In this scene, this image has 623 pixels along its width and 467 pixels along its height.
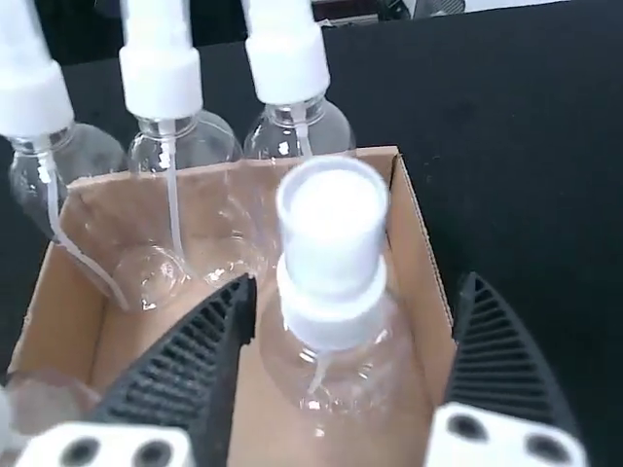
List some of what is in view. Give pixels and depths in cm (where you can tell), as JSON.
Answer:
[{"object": "capped bottle", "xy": [329, 223]}, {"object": "cardboard box", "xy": [421, 243], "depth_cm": 19.1}]

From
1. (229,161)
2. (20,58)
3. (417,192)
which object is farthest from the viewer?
(417,192)

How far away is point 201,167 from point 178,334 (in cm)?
8.3

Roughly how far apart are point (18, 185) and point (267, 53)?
101mm

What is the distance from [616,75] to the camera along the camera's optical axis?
1.036ft

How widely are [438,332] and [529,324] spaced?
66mm

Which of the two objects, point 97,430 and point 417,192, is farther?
point 417,192

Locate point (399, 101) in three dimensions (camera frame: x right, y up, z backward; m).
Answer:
(0.067, 0.090, -0.318)

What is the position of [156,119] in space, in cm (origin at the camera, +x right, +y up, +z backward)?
(-4.7, 3.4, -14.1)

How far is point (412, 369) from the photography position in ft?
0.642

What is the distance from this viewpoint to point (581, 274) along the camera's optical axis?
22.4cm

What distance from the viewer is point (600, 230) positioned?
0.239 m

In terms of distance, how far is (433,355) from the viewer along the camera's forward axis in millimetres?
181

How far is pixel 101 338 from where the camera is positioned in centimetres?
21.3

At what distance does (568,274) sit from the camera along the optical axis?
0.738 feet

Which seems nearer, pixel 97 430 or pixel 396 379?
pixel 97 430

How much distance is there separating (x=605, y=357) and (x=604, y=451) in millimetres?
41

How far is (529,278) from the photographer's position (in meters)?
0.225
